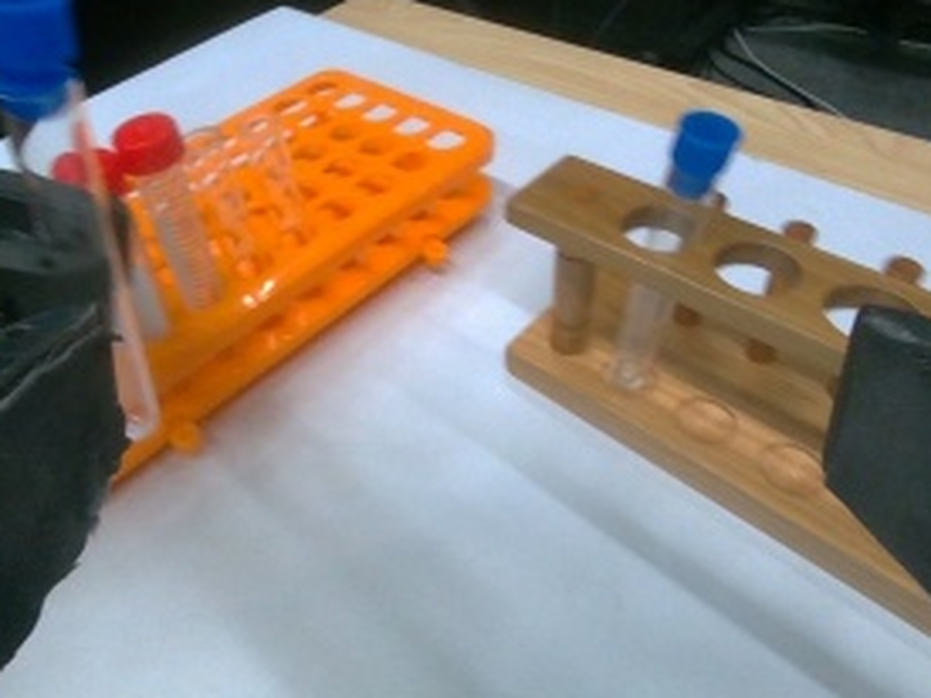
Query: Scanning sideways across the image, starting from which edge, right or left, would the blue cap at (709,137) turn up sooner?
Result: right
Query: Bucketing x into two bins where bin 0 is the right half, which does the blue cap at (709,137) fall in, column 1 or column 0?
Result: column 0
